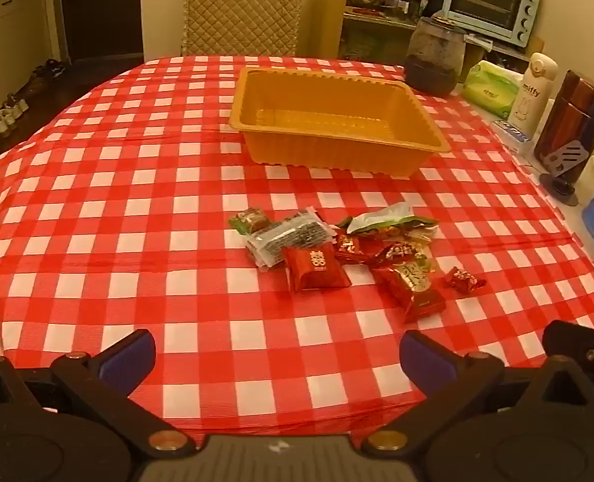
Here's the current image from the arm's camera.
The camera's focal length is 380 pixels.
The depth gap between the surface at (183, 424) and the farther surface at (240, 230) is 5 inches.
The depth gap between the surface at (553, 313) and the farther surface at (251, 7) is 32 inches.
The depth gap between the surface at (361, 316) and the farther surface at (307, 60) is 18 inches.
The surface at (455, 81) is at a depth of 28 inches.
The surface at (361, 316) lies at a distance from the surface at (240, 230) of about 6 inches.
